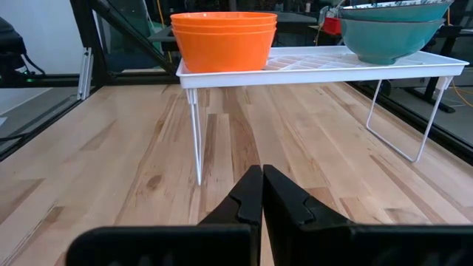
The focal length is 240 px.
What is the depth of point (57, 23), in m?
2.19
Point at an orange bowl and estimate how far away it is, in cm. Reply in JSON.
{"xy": [214, 52], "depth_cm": 25.7}
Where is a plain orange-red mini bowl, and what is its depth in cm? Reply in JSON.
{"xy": [264, 26], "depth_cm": 25.9}
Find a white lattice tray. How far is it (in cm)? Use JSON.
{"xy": [307, 61], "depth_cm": 33.6}
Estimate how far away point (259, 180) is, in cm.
8.5
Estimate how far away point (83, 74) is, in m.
0.64
